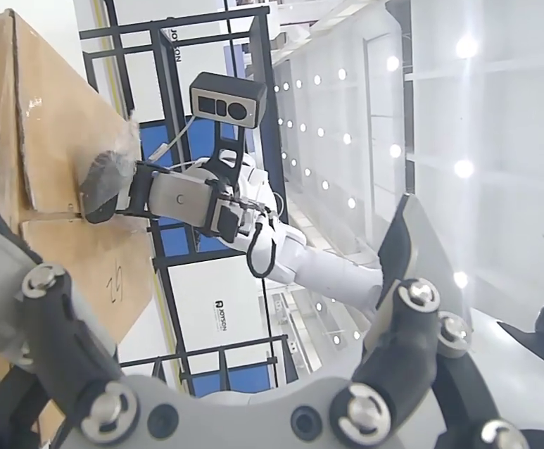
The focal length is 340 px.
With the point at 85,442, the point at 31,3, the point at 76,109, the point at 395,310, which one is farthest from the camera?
the point at 31,3

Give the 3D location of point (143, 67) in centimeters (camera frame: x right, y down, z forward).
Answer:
(-115.4, -141.0, 279.2)

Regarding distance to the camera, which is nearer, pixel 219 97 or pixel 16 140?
pixel 16 140

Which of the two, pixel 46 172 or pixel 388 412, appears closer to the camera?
pixel 388 412

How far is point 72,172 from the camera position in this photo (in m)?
0.227

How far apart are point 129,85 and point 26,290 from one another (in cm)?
325.3

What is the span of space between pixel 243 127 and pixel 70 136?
0.154m

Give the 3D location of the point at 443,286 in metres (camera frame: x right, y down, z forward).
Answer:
(0.044, 0.016, 0.093)

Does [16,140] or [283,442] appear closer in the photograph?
[283,442]

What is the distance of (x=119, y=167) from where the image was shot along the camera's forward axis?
0.851ft

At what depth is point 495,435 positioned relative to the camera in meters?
0.069

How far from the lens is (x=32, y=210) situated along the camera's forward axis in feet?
0.582

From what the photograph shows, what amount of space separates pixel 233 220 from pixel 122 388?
22.6cm

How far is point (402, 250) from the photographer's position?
108mm

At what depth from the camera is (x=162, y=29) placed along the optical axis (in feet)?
3.169

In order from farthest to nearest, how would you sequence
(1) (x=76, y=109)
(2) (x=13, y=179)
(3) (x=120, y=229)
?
(3) (x=120, y=229) > (1) (x=76, y=109) > (2) (x=13, y=179)

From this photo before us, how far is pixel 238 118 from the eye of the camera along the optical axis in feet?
0.962

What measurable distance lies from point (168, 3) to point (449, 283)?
3347mm

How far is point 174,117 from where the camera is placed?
43.56 inches

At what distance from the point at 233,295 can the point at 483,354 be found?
135.36 inches

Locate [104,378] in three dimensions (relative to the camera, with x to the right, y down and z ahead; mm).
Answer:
(-33, 31, 66)

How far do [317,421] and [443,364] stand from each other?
0.035 meters

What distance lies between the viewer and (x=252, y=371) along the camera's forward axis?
3871 millimetres
